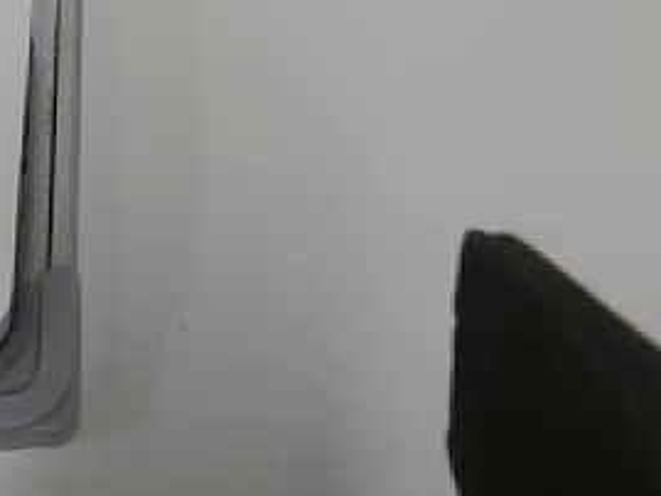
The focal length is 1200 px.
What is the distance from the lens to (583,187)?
0.41 m

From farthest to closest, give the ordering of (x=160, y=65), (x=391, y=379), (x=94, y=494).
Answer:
(x=160, y=65) → (x=391, y=379) → (x=94, y=494)

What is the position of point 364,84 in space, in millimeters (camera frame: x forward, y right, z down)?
(412, 12, -55)

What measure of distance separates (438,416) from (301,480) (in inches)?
1.75

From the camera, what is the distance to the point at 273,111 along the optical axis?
40.2cm

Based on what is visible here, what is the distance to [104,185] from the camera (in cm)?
37.9

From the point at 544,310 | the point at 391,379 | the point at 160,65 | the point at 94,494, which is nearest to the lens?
the point at 544,310

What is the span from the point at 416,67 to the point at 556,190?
62 mm

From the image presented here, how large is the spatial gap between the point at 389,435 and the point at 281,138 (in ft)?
0.33

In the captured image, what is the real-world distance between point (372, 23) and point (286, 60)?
0.04 meters

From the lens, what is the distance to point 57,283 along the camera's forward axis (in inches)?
13.68

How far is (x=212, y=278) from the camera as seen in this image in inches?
14.58

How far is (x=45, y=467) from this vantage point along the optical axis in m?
0.34

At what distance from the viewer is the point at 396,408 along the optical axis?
14.23 inches

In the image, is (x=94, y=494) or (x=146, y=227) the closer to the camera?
(x=94, y=494)

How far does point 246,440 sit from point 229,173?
87 mm

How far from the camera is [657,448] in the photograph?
0.292 feet

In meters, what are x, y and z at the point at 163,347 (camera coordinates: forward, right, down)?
(0.357, -0.049, 0.029)

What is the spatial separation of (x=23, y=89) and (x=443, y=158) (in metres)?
0.14

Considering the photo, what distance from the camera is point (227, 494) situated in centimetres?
34.2

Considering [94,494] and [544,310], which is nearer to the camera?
[544,310]

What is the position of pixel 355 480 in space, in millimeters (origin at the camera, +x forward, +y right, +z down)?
(350, 6, 63)

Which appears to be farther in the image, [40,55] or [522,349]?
[40,55]
